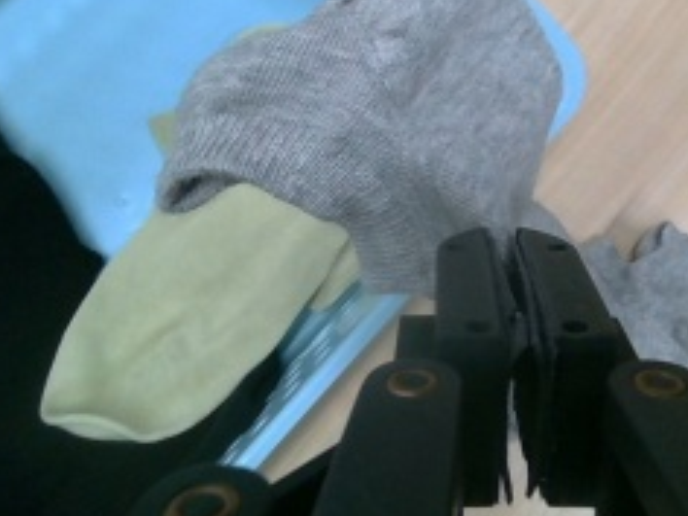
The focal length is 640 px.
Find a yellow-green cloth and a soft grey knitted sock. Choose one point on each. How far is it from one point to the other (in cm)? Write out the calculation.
Yellow-green cloth: pixel (205, 287), depth ≈ 26.0 cm
Soft grey knitted sock: pixel (660, 292), depth ≈ 28.5 cm
Difference across the image ≈ 19.6 cm
Depth difference = 28.5 − 26.0 = 2.5 cm
Total distance = √(difference across the image² + depth difference²) = √(19.6² + 2.5²) = 19.8 cm
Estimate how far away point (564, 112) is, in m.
0.210
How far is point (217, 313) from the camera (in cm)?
25.9
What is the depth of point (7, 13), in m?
0.256
